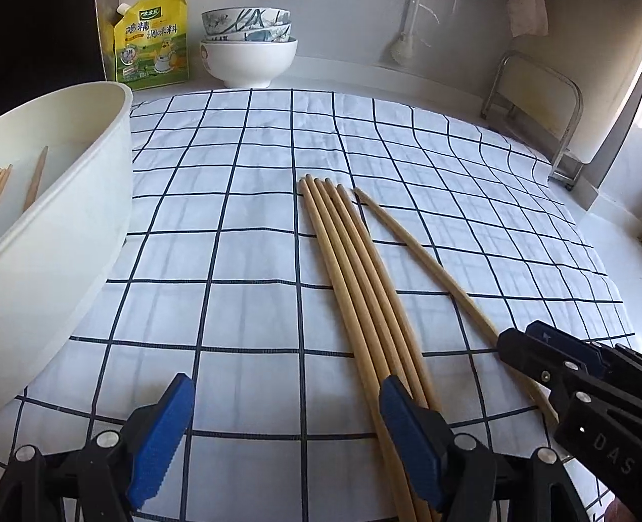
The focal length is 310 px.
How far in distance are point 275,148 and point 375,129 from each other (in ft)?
0.42

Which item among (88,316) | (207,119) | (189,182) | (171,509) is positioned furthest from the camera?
(207,119)

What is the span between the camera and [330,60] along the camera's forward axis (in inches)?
17.47

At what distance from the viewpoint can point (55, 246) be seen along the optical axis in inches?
3.30

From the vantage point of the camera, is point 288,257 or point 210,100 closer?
point 288,257

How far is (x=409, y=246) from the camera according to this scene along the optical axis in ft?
0.66

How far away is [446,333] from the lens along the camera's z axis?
0.16m

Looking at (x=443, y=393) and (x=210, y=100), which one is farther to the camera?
(x=210, y=100)

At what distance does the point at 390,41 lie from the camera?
424 mm

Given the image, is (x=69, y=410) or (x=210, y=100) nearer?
(x=69, y=410)

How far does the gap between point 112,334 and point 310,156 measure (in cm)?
20.7

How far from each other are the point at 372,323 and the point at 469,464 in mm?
92

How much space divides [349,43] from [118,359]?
538 millimetres

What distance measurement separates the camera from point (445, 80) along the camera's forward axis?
47.2 centimetres

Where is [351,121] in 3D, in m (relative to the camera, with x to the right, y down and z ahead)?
(0.036, -0.157, 0.323)

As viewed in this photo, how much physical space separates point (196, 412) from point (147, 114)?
0.33 m

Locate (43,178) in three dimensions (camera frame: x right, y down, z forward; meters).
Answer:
(-0.216, -0.076, 0.166)

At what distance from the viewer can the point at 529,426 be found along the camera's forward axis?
12.5 cm

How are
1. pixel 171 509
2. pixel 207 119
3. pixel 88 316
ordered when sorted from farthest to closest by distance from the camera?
pixel 207 119 → pixel 88 316 → pixel 171 509

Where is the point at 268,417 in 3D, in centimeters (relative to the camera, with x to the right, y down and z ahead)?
(-2.1, 6.4, 11.3)

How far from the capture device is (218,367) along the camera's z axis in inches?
4.89

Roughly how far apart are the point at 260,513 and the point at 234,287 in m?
0.11

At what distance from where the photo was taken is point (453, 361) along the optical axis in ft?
0.48
